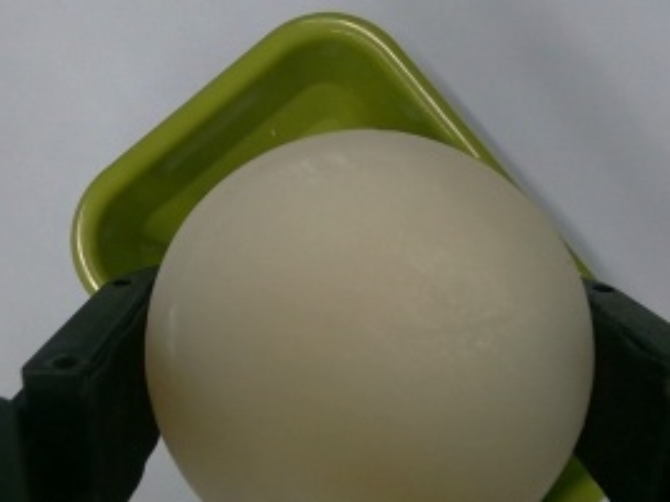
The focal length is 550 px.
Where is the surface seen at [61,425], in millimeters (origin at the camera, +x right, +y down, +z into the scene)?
(-33, 21, 62)

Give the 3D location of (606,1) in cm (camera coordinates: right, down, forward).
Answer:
(7.6, -7.0, 15.8)

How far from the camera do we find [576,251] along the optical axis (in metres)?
0.156

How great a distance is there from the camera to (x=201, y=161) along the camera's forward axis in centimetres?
13.5

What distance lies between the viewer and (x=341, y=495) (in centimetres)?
7.1

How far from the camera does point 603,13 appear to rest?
15.8 cm

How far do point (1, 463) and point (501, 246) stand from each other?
6.5 cm

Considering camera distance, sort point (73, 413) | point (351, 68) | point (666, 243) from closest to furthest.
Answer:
1. point (73, 413)
2. point (351, 68)
3. point (666, 243)

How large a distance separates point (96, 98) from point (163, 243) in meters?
0.052

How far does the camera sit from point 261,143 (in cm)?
14.3

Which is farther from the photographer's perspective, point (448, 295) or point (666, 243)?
point (666, 243)

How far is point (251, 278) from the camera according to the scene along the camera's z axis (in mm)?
72

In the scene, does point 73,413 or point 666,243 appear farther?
point 666,243

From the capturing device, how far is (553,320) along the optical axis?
7.6 centimetres

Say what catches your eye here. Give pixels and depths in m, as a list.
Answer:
- ball (371,340): 0.070 m

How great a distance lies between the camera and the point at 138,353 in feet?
0.252

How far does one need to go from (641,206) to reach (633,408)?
0.099 m

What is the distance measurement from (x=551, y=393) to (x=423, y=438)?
19 millimetres
